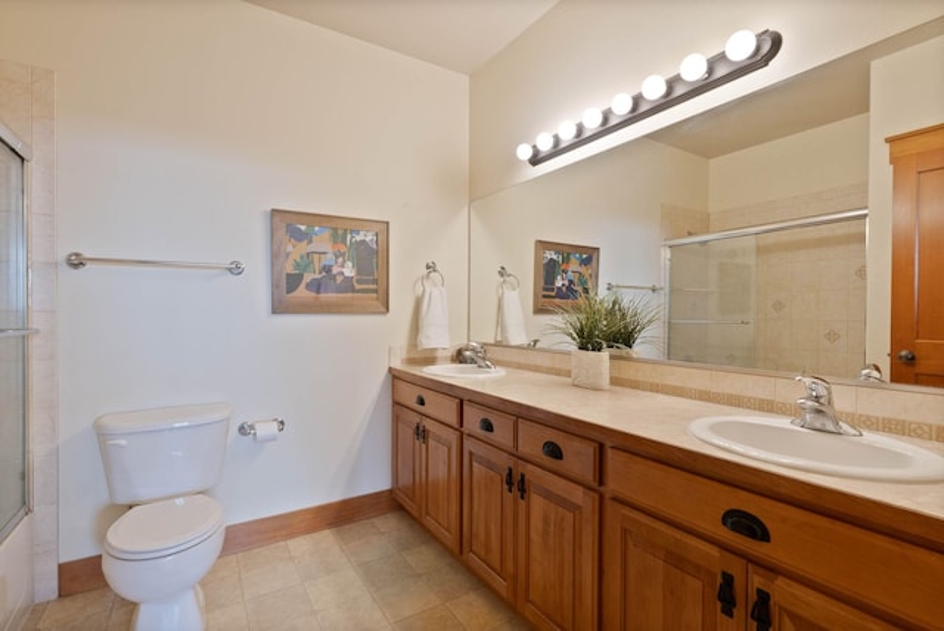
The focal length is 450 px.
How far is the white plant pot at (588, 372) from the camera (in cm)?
175.7
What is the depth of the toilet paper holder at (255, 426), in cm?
207.6
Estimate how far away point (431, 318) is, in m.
2.473
